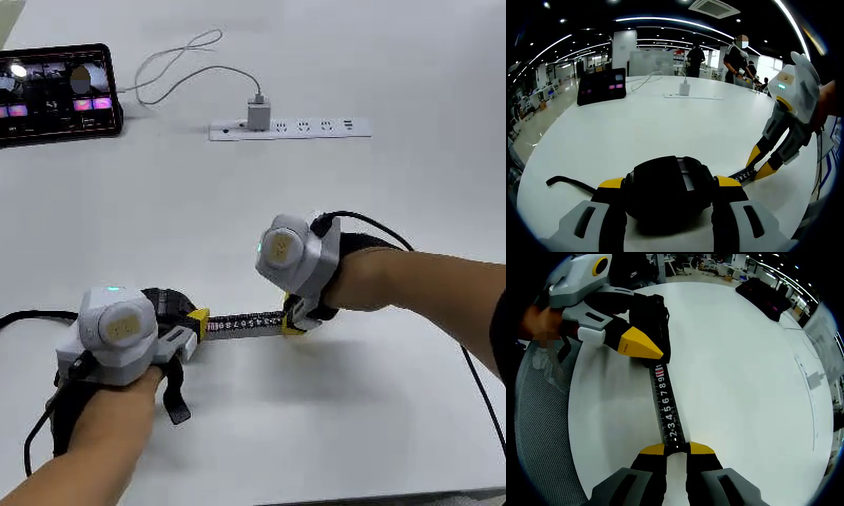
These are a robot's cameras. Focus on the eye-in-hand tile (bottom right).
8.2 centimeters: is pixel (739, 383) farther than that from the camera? Yes.
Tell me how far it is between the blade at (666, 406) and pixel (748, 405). 11.7 centimeters.
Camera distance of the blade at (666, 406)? 11.8 centimeters.
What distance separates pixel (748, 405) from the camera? 13.5 centimeters.
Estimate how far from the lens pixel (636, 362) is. 16.4 centimeters.
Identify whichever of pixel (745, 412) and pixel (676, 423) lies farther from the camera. Pixel (745, 412).
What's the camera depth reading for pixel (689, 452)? 8.5 centimeters.
